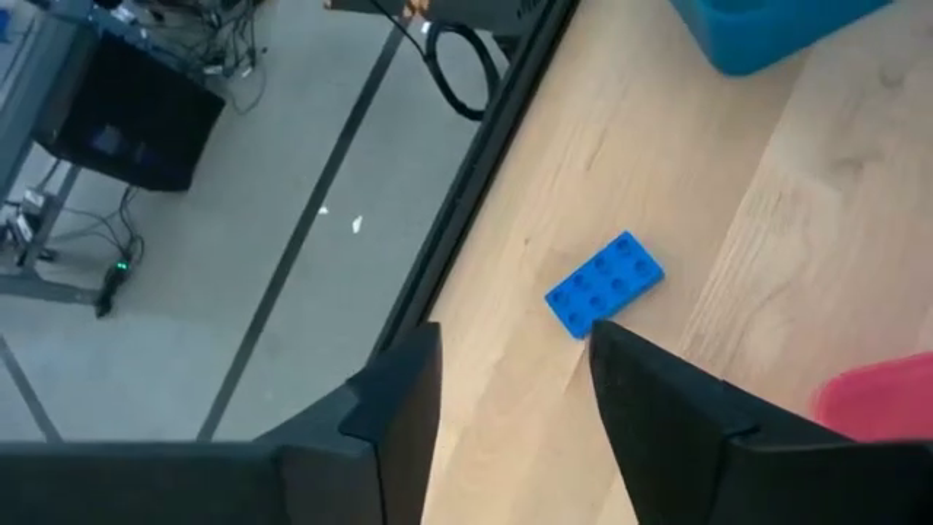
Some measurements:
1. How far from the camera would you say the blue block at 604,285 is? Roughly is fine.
0.27 m.
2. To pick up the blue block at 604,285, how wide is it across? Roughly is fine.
0.03 m.
